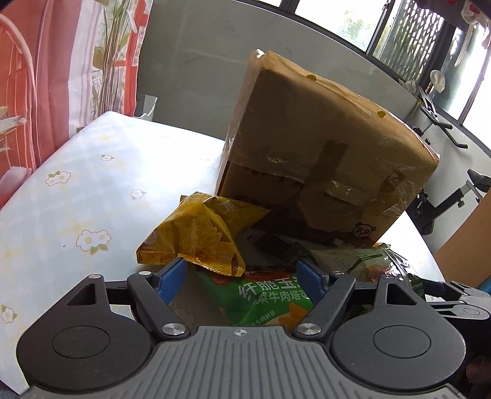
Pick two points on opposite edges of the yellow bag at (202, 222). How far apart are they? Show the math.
True size ≈ 7.4 cm
Edges: (197, 265), (207, 193)
Size in pixels = √((207 - 197)² + (265 - 193)²) = 73 px
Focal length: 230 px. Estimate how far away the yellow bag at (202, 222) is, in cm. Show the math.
Distance = focal length · true size / size in pixels = 230 · 7.4 / 73 = 23.3 cm
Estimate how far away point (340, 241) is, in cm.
34.5
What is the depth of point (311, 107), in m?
0.212
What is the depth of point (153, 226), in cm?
28.2
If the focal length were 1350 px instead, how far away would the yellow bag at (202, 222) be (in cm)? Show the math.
Distance = focal length · true size / size in pixels = 1350 · 7.4 / 73 = 136.8 cm
